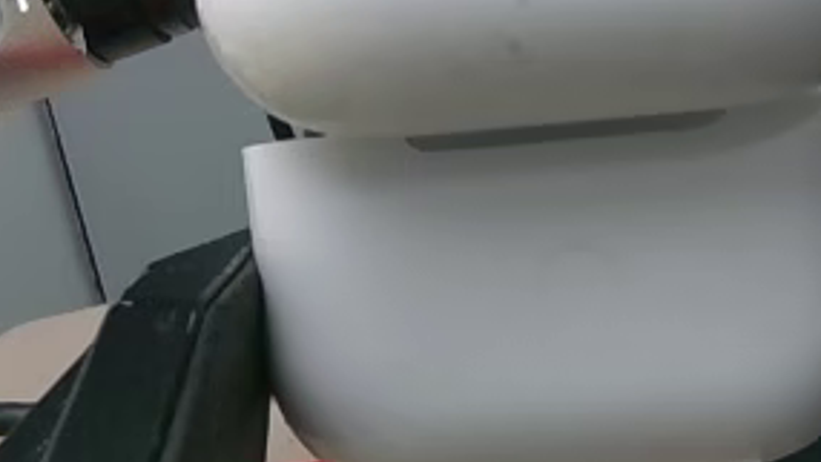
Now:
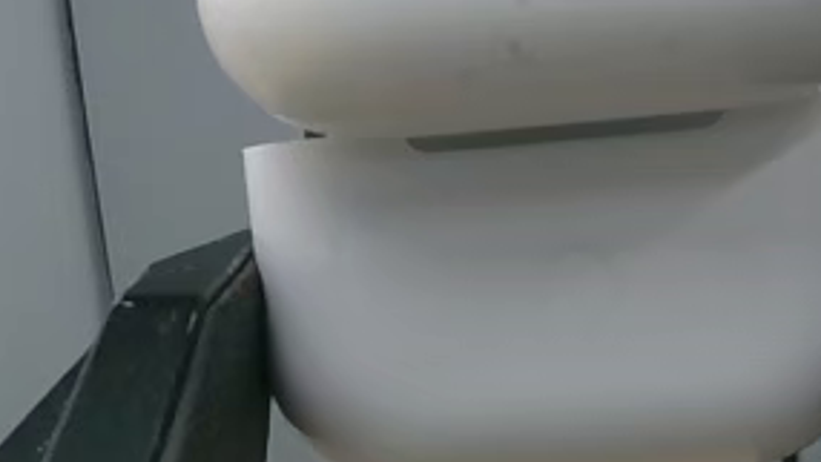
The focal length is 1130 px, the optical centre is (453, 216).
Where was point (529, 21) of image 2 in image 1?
moved
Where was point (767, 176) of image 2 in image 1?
moved
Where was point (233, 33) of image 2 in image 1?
on the gripper
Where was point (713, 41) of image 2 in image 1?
on the gripper
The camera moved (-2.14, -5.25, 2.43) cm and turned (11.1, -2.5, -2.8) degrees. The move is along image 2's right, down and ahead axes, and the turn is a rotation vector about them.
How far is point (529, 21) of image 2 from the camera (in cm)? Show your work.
Same point in image 1: it moved, so can't triangulate
Depth: about 7.5 cm
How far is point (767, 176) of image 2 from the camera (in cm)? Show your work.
Same point in image 1: it moved, so can't triangulate
Depth: about 8.6 cm
